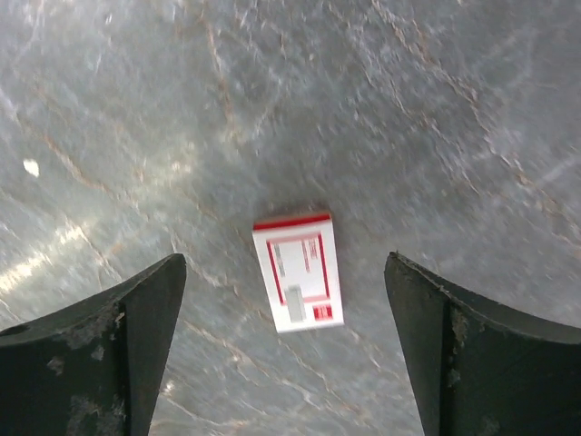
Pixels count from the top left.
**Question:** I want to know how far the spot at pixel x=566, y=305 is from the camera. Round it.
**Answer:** It's roughly 21 cm from the lens.

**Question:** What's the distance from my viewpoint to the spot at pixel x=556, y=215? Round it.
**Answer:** Somewhere near 18 cm.

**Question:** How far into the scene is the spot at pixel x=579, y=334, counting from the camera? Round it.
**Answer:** It's 7 cm away.

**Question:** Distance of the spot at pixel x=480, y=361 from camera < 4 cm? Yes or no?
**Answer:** no

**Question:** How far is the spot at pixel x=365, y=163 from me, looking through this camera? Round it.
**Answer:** Roughly 17 cm from the viewpoint.

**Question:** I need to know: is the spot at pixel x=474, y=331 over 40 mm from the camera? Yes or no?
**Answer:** yes

